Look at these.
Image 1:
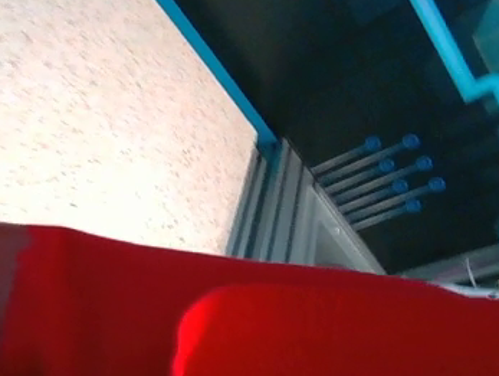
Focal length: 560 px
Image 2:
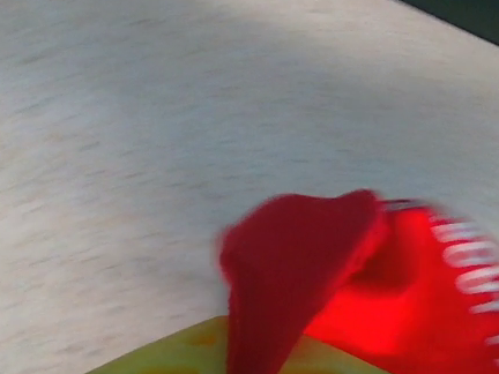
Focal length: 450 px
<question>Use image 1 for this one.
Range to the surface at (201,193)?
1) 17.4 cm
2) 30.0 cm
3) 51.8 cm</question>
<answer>3) 51.8 cm</answer>
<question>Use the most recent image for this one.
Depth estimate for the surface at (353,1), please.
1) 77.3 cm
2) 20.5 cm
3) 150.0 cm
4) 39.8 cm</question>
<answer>4) 39.8 cm</answer>
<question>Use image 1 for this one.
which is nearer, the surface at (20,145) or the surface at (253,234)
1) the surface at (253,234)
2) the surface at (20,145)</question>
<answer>2) the surface at (20,145)</answer>
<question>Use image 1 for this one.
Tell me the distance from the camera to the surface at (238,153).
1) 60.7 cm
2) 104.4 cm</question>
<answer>1) 60.7 cm</answer>
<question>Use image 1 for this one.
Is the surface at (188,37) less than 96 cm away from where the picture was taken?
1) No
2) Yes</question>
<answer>2) Yes</answer>
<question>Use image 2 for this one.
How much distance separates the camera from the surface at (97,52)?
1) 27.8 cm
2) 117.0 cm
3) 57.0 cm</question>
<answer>1) 27.8 cm</answer>
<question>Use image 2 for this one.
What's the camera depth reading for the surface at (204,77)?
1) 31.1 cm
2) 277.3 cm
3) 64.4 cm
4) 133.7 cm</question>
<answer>1) 31.1 cm</answer>
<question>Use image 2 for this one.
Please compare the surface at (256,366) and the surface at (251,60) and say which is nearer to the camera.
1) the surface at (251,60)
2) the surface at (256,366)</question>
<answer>2) the surface at (256,366)</answer>
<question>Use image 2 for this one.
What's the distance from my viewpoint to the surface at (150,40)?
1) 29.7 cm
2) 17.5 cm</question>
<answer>1) 29.7 cm</answer>
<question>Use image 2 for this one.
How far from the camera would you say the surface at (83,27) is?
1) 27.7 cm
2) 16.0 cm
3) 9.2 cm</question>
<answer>1) 27.7 cm</answer>
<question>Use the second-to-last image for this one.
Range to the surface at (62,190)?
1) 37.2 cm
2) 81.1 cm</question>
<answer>1) 37.2 cm</answer>
